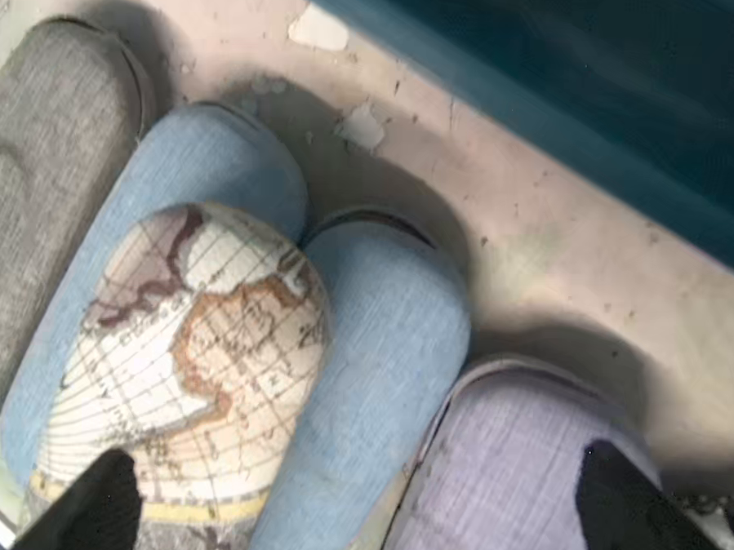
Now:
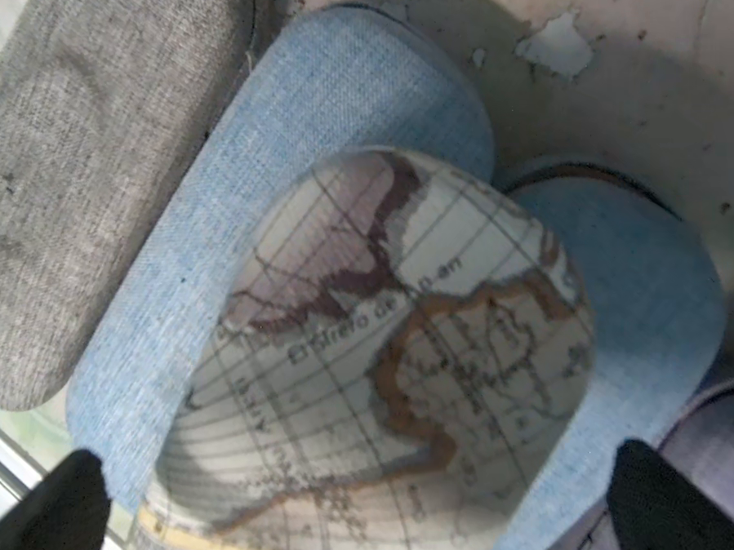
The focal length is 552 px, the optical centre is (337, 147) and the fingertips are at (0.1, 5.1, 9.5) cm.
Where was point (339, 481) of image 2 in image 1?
[158, 431]
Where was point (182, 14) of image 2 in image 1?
[84, 113]
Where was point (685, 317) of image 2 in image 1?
[434, 318]
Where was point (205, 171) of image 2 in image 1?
[100, 227]
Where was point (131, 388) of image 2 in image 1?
[44, 400]
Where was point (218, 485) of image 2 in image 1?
[81, 444]
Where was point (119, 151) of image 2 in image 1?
[40, 214]
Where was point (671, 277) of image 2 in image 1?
[420, 289]
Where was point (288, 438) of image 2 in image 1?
[123, 401]
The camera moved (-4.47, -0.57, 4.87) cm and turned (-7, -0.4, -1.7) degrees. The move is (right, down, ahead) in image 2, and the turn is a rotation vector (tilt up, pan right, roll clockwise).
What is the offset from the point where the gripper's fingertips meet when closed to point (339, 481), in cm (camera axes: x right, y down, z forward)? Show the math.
Same point in image 1: (158, 431)
Lens distortion: small
Without the rotation = (158, 431) rotated by (7, 0.4, 1.7) degrees = (164, 345)
Parallax in x = 164 - 339 = -175 px
Pixels from centre = 164 - 337 = -173 px
Depth = (focal length * move right - pixels from centre * move ahead) / parallax = (552 * (-4.47) - (-173) * 4.87) / (-175) = (-2467.44 - (-842.51)) / (-175) = -1624.93 / (-175) = 9.3 cm
Right of the camera ≈ 0.0 cm
Down from the camera ≈ 5.3 cm
Offset = (right, down, depth) - fingertips = (0.0, 5.3, 9.3) - (0.1, 5.1, 9.5) = (-0.1, 0.2, -0.2) cm
Is that point where the fingertips would close? yes
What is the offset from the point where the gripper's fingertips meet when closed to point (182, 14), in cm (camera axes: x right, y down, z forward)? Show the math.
Same point in image 1: (84, 113)
Lens distortion: small
Without the rotation = (84, 113) rotated by (7, 0.4, 1.7) degrees = (87, 37)
Parallax in x = 87 - 182 = -95 px
Pixels from centre = 87 - 337 = -250 px
Depth = (focal length * move right - pixels from centre * move ahead) / parallax = (552 * (-4.47) - (-250) * 4.87) / (-95) = (-2467.44 - (-1217.5)) / (-95) = -1249.94 / (-95) = 13.2 cm
Right of the camera ≈ -3.7 cm
Down from the camera ≈ -3.0 cm
Offset = (right, down, depth) - fingertips = (-3.7, -3.0, 13.2) - (0.1, 5.1, 9.5) = (-3.8, -8.1, 3.7) cm
Is that point where the fingertips would close? no
